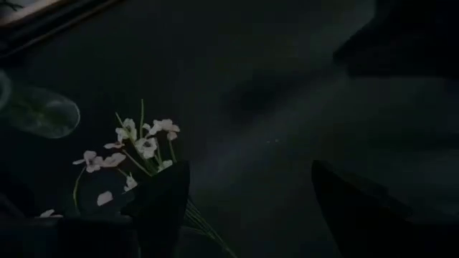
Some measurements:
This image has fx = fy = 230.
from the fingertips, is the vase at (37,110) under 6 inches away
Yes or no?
no
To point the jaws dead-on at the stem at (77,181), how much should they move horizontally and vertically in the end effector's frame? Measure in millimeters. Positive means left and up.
[+221, -117]
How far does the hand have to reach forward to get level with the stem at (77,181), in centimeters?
17.5
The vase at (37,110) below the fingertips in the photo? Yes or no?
no
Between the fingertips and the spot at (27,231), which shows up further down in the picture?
the spot at (27,231)
